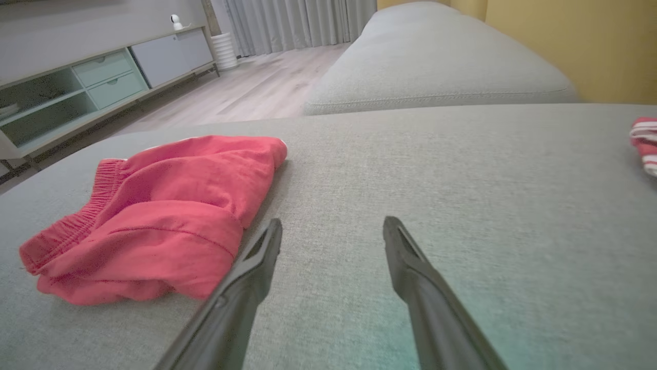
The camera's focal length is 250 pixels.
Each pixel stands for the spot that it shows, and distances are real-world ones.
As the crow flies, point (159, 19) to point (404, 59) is 293.5 cm.
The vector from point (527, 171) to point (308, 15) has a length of 370.8 cm.
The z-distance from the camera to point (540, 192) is 17.5 cm.
